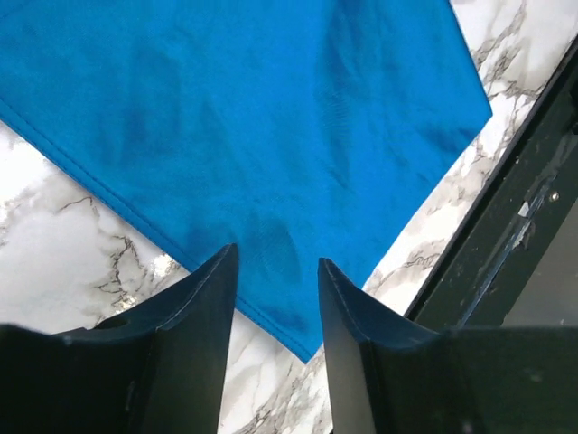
For the point at (321, 98) and the point at (504, 165), which is farther from the camera? Answer: point at (504, 165)
Please tell me the depth of the point at (531, 308) as seen from the camera. (Unit: inches) Number only. Answer: 16.0
For this image, determine the depth of the point at (343, 347). (Unit: inches) Number only. Answer: 3.0
Tell me the distance from the viewpoint to the point at (268, 80). (Unit: inches) Number only. Answer: 7.9
How far apart, point to point, are the point at (504, 165) and the point at (531, 308), in inches? Number only. Answer: 7.4
What is the distance between the camera and the point at (382, 152), in inches? Number only. Answer: 9.8
Please report the distance between the lens and the point at (496, 302). (Unit: inches) Number only. Answer: 14.5
